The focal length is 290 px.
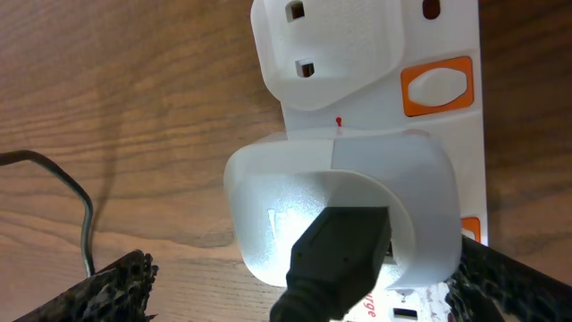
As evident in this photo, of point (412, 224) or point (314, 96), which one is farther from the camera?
point (314, 96)

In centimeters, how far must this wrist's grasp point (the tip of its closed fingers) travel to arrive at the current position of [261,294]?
9.4

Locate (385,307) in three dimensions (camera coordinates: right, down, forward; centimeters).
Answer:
(4.1, 5.9, 11.6)

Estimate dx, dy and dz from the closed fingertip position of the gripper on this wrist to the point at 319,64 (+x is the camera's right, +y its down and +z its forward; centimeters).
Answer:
(1.2, -6.6, 0.0)

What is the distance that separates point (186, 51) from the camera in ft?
0.478

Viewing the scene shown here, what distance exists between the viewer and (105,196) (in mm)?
204

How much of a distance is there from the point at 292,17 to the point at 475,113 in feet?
0.216

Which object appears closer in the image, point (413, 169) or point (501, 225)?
point (413, 169)

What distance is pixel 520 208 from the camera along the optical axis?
4.34 inches

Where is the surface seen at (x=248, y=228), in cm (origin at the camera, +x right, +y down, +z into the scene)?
(-1.1, 2.1, 8.9)

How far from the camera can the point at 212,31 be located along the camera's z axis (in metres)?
0.137

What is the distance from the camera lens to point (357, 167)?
71 millimetres

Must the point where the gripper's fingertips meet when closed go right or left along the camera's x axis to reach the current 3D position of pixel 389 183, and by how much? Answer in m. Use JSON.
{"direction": "right", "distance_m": 0.025}

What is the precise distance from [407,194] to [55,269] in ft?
1.056

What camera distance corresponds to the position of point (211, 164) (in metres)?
0.160

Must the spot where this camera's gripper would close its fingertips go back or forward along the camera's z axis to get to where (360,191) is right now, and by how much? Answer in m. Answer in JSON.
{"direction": "back", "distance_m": 0.025}

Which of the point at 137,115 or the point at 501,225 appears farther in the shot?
the point at 137,115

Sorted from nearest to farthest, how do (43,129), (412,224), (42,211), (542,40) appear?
(412,224)
(542,40)
(43,129)
(42,211)

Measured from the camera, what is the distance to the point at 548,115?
0.099 meters

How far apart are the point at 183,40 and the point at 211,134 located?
4.9 cm

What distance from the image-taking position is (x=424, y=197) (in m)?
0.068

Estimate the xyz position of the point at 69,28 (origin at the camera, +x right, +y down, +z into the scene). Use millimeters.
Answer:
(-127, -78, 171)

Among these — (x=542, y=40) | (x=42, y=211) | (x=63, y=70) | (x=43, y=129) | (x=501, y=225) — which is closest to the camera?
(x=542, y=40)

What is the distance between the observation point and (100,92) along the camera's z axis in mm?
177

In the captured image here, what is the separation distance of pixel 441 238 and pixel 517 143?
0.064 meters

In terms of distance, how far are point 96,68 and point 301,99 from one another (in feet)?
0.466
